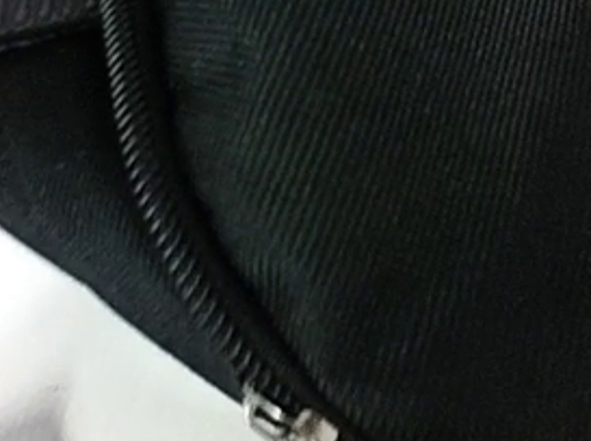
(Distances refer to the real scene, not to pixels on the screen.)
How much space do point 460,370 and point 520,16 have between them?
0.053 meters

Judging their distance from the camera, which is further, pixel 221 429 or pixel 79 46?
pixel 221 429

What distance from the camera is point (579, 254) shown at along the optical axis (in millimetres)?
102

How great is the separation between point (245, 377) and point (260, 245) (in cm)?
1.9

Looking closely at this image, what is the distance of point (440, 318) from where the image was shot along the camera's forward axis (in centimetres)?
10.3

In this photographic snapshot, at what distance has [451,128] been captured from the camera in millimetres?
105

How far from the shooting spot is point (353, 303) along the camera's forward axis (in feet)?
0.343

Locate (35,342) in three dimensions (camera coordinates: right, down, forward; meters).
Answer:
(-0.071, 0.034, 0.195)

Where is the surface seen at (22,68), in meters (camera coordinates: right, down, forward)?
(-0.044, -0.024, 0.113)

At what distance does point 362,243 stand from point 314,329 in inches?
0.55

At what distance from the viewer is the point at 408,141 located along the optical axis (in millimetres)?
105

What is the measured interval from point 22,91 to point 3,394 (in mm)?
116

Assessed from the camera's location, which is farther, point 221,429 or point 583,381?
point 221,429

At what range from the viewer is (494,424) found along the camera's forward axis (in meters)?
0.099

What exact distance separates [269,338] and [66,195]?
1.58 inches

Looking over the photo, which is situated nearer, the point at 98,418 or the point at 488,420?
the point at 488,420

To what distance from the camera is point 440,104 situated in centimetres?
10.5

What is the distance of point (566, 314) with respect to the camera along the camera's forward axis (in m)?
0.101

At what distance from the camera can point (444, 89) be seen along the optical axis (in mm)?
105

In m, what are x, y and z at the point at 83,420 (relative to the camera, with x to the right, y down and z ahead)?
(-0.054, 0.051, 0.180)
